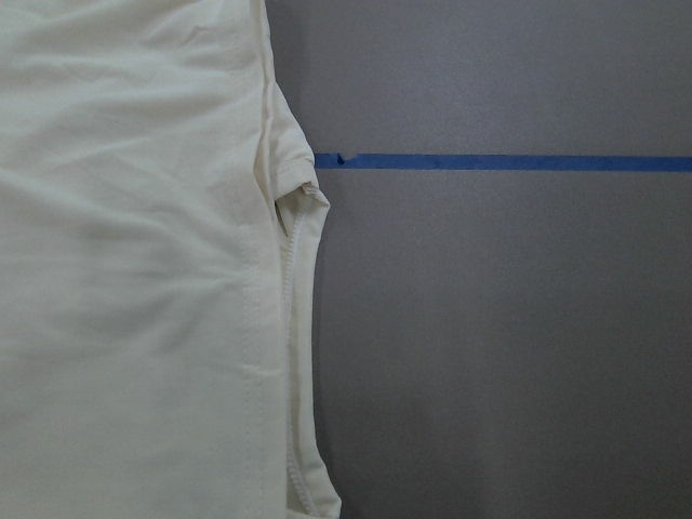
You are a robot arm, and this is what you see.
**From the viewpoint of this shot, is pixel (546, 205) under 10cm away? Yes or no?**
No.

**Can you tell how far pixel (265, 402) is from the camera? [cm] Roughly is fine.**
24cm.

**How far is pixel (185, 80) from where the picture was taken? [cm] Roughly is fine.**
30cm.

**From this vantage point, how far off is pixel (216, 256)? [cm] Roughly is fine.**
26cm.

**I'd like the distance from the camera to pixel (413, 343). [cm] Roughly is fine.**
26cm.

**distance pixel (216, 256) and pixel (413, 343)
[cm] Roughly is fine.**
11cm.

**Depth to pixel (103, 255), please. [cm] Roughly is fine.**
26cm.

